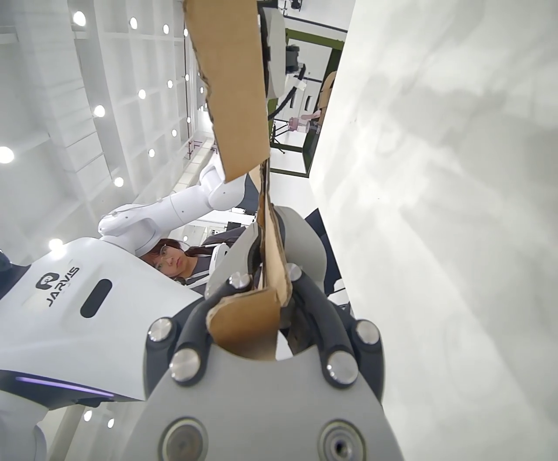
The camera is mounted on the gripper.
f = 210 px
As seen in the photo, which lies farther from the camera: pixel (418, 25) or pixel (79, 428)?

Probably pixel (79, 428).

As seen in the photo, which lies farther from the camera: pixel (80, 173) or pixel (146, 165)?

Probably pixel (146, 165).

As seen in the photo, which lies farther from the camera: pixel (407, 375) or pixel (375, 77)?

Probably pixel (375, 77).

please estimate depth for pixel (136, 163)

It's about 5.21 meters away.

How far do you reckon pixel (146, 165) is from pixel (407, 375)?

Just about 6.52 meters.

